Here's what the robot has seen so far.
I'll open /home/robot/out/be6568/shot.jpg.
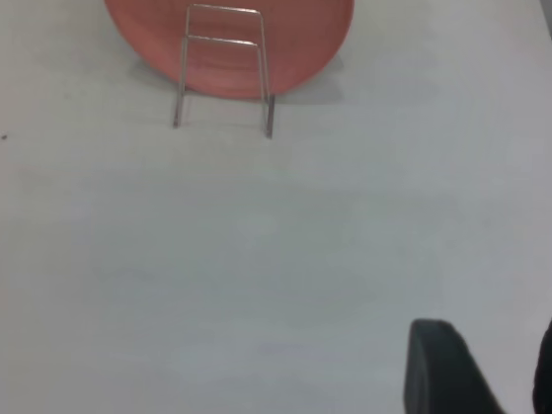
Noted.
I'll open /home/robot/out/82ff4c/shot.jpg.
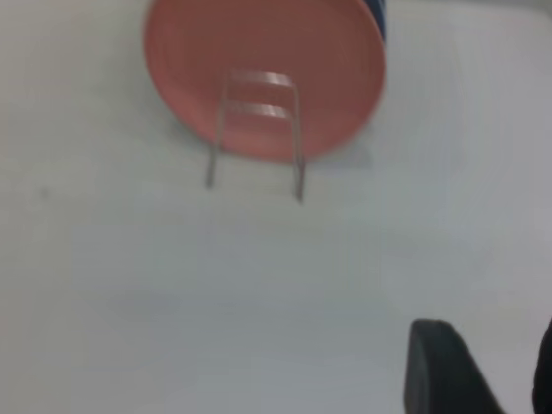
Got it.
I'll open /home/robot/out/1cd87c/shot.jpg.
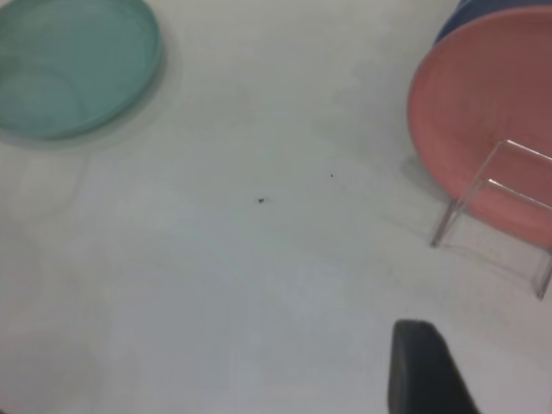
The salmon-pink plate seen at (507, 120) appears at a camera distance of 0.440 m.
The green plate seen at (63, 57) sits 0.622 m from the camera.
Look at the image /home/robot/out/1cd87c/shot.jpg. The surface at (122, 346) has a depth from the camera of 0.462 m.
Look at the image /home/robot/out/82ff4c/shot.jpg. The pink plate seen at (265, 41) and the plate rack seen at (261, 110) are 0.068 m apart.
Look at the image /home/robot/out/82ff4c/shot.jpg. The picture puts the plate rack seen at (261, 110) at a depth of 0.555 m.
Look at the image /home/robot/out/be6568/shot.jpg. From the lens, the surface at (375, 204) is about 0.510 m away.
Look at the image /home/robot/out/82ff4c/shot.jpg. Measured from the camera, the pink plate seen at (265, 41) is 0.509 m away.
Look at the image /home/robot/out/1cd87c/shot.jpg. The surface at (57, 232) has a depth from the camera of 0.519 m.
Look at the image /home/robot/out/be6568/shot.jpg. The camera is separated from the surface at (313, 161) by 0.530 m.
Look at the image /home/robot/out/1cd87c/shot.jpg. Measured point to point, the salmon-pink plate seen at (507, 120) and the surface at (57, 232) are 0.375 m apart.
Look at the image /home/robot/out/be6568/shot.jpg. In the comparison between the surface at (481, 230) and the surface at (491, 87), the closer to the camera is the surface at (481, 230).
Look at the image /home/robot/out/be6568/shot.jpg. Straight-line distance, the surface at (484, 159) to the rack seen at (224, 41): 0.252 m.
